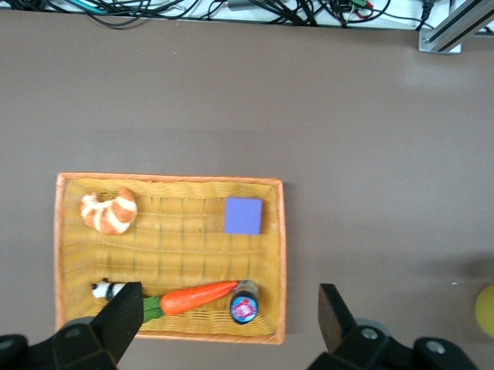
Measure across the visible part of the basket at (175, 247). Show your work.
True span: about 40.0 cm
Edges: (55, 254), (286, 261)
Apparent span = sqrt((286 - 55)^2 + (261 - 254)^2) = 231 px
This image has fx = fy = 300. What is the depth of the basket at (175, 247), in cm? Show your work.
Depth = focal length * true span / apparent span = 300 * 40.0 / 231 = 51.9 cm
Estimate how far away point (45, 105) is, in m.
0.586
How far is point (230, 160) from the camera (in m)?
0.581
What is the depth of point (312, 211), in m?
0.577
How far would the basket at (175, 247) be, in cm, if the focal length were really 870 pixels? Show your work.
Depth = focal length * true span / apparent span = 870 * 40.0 / 231 = 150.6 cm
